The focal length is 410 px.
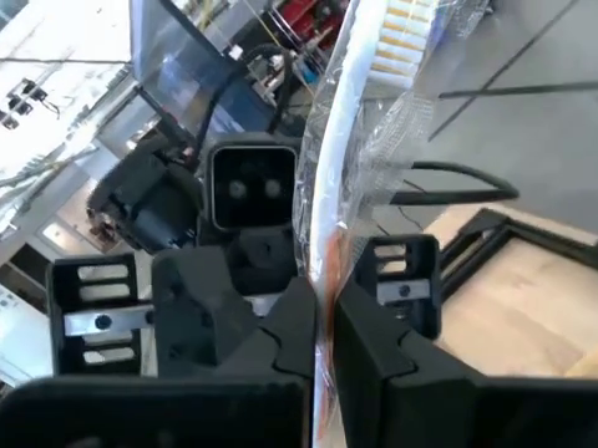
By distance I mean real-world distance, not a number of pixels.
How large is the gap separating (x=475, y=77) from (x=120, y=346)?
3.698 m

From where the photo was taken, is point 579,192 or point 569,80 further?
point 569,80

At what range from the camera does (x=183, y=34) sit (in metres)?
0.766

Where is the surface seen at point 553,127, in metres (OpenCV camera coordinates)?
(1.346, -0.511, 2.170)

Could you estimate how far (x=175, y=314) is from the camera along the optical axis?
0.507ft

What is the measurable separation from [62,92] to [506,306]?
15.060ft

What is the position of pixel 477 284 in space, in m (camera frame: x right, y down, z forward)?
(0.265, 0.090, 0.606)

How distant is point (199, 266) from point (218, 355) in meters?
0.038

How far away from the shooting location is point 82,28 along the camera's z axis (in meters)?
3.841

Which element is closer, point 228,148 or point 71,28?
point 228,148

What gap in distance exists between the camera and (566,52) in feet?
8.639

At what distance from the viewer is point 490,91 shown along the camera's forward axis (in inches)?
117.30

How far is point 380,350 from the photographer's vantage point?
66mm

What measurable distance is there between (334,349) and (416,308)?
0.133 m

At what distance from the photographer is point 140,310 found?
6.88 inches

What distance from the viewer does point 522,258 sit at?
0.585 metres

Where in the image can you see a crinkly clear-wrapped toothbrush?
(324, 224)

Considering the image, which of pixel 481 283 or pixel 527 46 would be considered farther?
pixel 527 46
